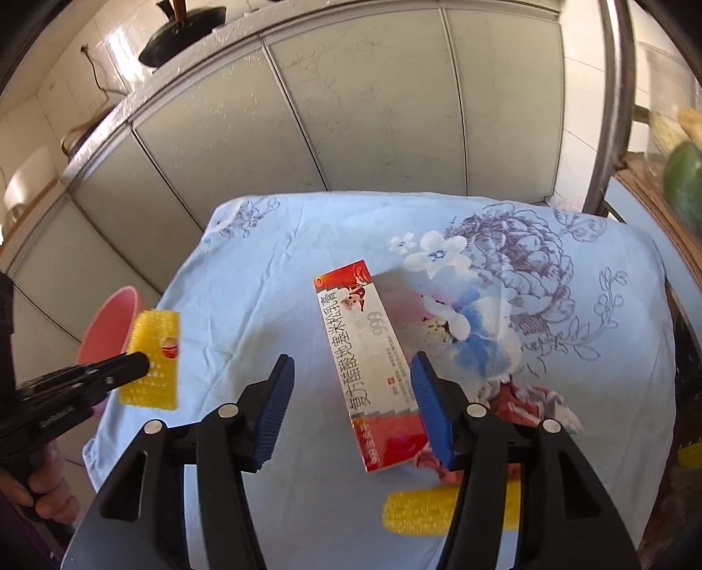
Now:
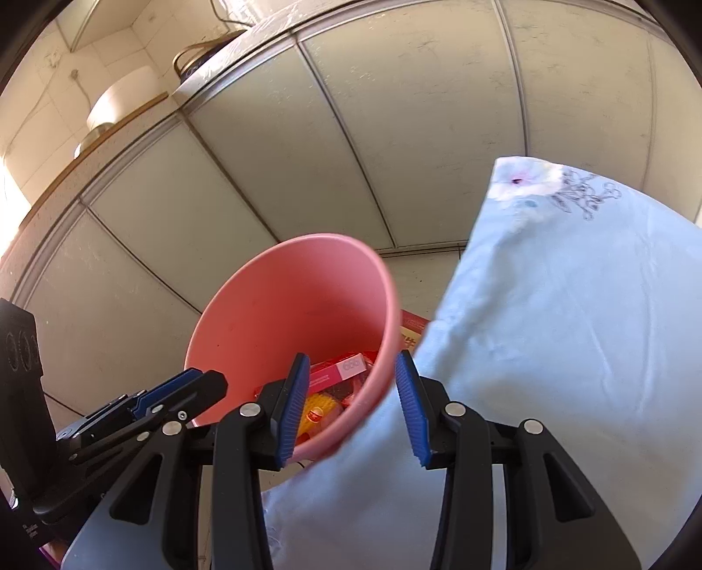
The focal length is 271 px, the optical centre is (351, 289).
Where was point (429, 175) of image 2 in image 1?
hidden
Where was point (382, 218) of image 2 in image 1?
hidden
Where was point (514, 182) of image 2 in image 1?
[216, 224]
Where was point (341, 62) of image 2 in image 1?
[162, 139]
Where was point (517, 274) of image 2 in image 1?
[183, 290]
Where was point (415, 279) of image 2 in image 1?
hidden
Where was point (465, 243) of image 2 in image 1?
hidden
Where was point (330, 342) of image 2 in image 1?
hidden
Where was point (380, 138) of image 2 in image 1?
[201, 193]
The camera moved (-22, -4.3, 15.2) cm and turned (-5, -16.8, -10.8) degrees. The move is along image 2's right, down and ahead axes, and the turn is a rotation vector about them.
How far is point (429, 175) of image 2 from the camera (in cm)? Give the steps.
Same point in image 1: hidden, so can't triangulate
Depth by eye ≈ 57.3 cm
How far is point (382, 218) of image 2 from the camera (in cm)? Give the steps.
Same point in image 1: hidden, so can't triangulate
Depth by eye ≈ 71.8 cm
